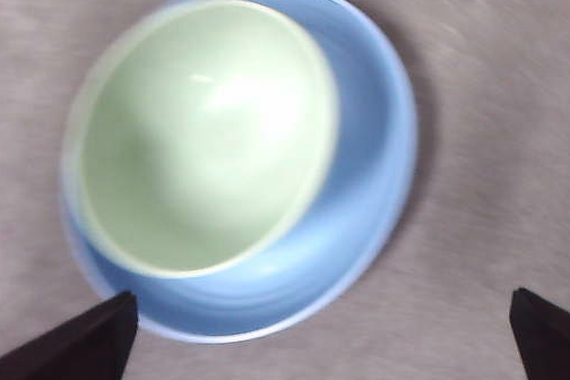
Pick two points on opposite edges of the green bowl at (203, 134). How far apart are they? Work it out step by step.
True size ≈ 13.5 cm
Edges: (200, 1), (200, 274)
Size in the image = 274 - 1 = 273 px
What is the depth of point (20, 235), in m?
0.332
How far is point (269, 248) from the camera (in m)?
0.286
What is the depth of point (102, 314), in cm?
10.8
